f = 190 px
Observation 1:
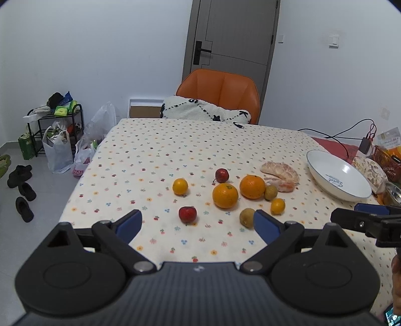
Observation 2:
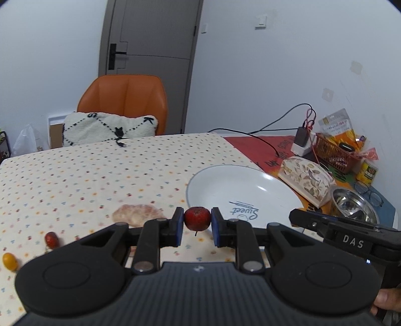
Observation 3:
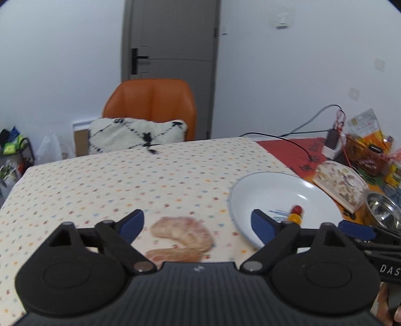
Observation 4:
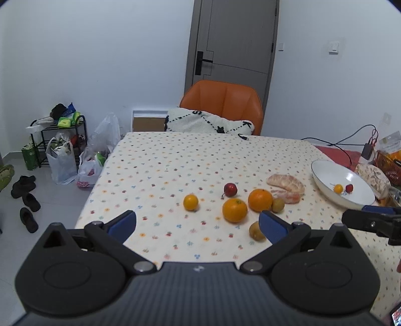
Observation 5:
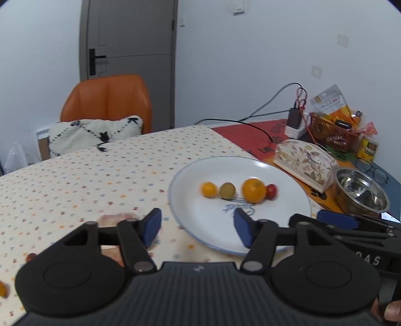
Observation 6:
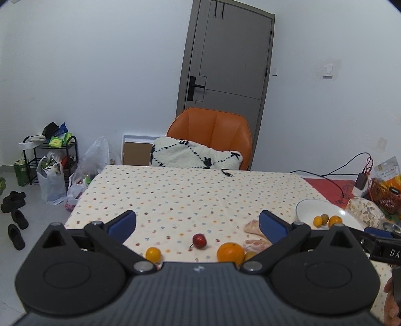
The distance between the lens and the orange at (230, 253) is 26.1 centimeters.
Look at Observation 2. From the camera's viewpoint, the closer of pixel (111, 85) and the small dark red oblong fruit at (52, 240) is the small dark red oblong fruit at (52, 240).
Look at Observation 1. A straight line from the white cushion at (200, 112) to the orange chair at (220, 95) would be 21.6 centimeters long.
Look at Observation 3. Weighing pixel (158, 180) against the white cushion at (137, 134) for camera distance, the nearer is pixel (158, 180).
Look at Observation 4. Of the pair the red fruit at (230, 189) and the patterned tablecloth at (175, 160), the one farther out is the patterned tablecloth.
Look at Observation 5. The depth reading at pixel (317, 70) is 61.0 centimeters.
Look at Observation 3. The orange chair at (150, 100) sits 89.9 centimeters from the camera.
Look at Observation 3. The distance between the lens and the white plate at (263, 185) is 34.0 centimeters.
